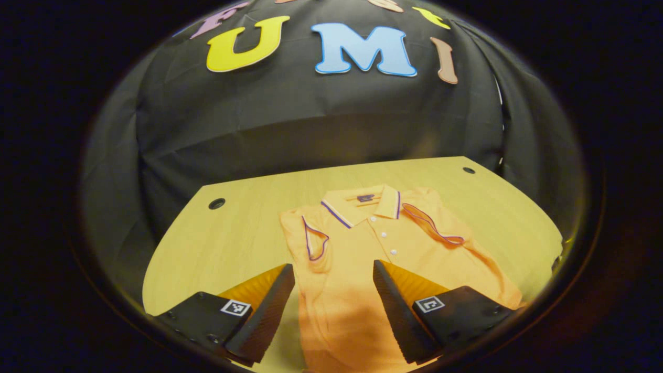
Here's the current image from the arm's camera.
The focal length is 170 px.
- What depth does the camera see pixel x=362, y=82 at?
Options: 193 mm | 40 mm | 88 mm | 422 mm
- 422 mm
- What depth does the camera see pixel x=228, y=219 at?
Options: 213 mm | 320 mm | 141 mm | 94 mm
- 320 mm
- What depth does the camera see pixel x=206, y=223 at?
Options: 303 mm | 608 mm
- 303 mm
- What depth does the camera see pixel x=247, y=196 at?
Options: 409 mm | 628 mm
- 409 mm
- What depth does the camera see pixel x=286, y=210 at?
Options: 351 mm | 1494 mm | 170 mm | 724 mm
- 351 mm
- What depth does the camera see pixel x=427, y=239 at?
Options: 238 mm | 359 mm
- 238 mm
